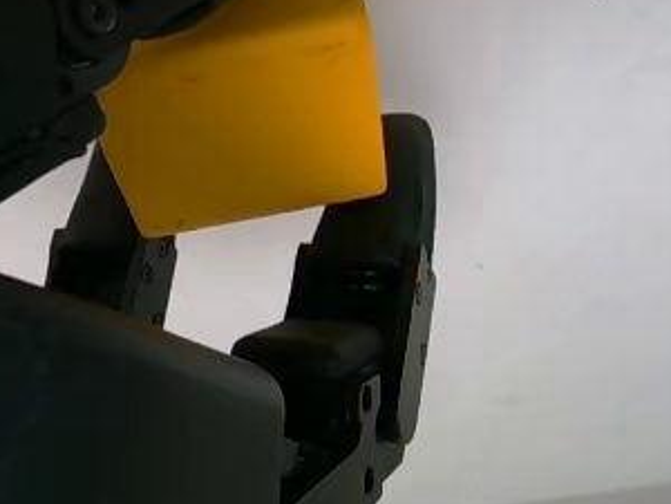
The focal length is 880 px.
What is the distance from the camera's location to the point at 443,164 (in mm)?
275

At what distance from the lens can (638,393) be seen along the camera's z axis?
0.471 m

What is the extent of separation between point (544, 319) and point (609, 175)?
0.100 metres

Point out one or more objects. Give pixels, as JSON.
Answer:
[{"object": "yellow block", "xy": [247, 88]}]

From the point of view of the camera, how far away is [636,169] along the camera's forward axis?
294mm

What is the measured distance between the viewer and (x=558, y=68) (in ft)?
0.801

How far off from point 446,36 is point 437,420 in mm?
276

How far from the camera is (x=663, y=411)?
500 mm

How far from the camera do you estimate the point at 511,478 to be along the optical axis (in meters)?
0.563

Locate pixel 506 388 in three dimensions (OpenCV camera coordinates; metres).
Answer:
(0.079, 0.063, 0.440)

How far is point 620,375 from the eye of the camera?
447mm

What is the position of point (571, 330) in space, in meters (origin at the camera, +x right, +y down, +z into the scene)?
(0.098, 0.032, 0.394)

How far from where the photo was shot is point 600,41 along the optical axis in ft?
0.781
